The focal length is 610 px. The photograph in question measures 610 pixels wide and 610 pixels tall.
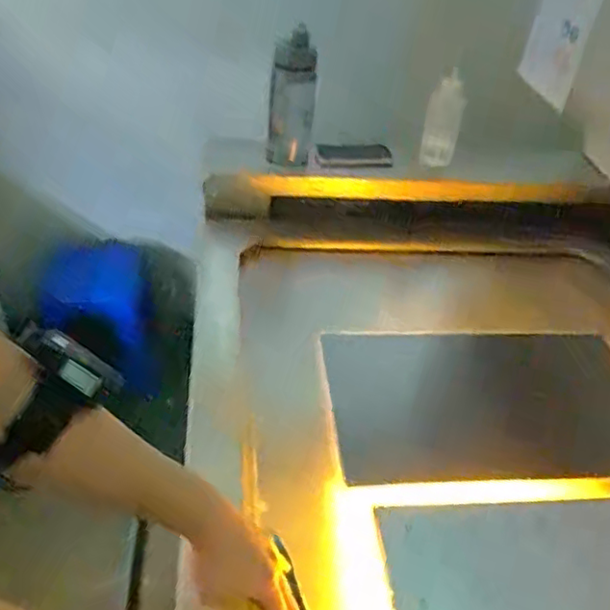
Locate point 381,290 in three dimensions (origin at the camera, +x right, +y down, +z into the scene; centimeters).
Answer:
(17.3, -3.4, 136.6)

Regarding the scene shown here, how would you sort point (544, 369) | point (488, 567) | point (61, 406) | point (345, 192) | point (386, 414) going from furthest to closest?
1. point (386, 414)
2. point (544, 369)
3. point (345, 192)
4. point (488, 567)
5. point (61, 406)

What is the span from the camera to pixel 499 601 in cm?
68.7

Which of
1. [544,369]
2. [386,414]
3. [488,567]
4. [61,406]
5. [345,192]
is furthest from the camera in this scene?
[386,414]

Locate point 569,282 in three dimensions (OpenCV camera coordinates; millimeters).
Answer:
(486, -42, 1113)

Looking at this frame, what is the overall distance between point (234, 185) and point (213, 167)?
6.4 centimetres

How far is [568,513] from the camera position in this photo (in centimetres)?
75.1

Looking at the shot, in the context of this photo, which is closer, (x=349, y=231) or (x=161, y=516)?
(x=161, y=516)

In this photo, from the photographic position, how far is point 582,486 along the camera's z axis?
32.84 inches

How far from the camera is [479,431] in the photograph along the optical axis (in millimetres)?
1415

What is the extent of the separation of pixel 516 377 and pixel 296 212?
60.5 cm

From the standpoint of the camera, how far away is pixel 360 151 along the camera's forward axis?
3.908 feet

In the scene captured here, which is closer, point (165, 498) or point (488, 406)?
point (165, 498)

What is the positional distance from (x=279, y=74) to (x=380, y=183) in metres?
0.273

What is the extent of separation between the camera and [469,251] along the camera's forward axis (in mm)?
1194

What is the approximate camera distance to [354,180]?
113.3 centimetres

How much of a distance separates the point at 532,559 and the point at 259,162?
32.05 inches

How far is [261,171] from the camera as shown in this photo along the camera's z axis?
1.153 meters

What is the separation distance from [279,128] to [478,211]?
16.69 inches

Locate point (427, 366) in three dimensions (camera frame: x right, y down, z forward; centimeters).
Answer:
(29.9, 14.9, 147.6)

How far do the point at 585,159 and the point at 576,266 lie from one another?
37.2cm

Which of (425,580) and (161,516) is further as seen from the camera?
(425,580)

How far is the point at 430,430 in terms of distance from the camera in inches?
58.86
